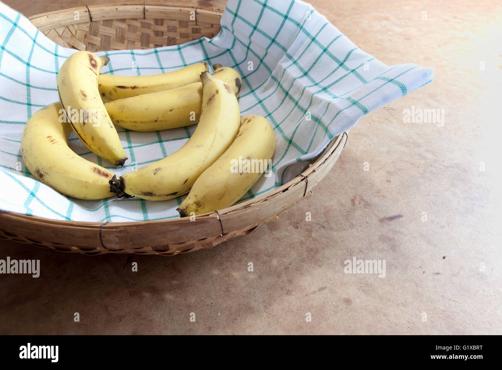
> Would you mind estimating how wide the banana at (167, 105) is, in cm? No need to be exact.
Around 4 centimeters, I'd say.
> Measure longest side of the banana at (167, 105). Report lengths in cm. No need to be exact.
My estimate is 15 centimeters.
